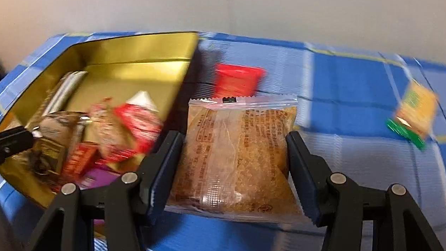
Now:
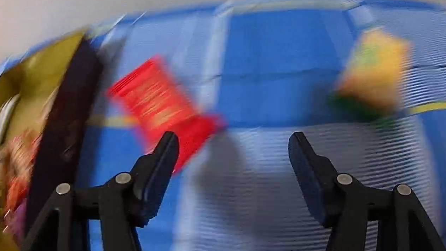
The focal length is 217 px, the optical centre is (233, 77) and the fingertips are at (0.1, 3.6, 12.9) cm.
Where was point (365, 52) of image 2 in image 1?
[410, 97]
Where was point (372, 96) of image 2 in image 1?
[414, 127]
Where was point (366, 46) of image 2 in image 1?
[411, 92]
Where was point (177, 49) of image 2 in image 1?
[273, 69]
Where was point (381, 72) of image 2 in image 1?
[421, 111]
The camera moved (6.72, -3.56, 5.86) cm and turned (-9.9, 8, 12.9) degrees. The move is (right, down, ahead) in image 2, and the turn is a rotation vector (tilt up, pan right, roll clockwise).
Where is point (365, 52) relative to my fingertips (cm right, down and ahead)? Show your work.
In image 1: (410, 97)
Lens distortion: too large to triangulate
Depth ≈ 16.1 cm
Right of the camera ≈ 11.3 cm
Down from the camera ≈ -2.1 cm
From the fingertips = (right, down, depth) - fingertips = (11.3, -2.1, 16.1) - (0.1, 3.6, 12.9) = (11.2, -5.7, 3.2) cm
If I closed now, would that point be between the fingertips? no
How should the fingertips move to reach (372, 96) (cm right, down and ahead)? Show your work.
In image 1: (414, 127)
Lens distortion: significant, but it mostly cancels in the depth
Corrected for the turn = (414, 127) rotated by (9.9, -8, -12.9) degrees = (368, 52)
Shift in y = 52 - 96 = -44 px
Pixels from centre = 52 - 77 = -25 px
Depth = (focal length × move down - pixels from centre × move ahead) / shift = (217 × (-3.56) - (-25) × 5.86) / (-44) = (-772.52 - (-146.5)) / (-44) = -626.02 / (-44) = 14.2 cm
Right of the camera ≈ 10.6 cm
Down from the camera ≈ 1.5 cm
From the fingertips = (right, down, depth) - fingertips = (10.6, 1.5, 14.2) - (0.1, 3.6, 12.9) = (10.5, -2.1, 1.3) cm
If I closed now, would that point be between the fingertips? no
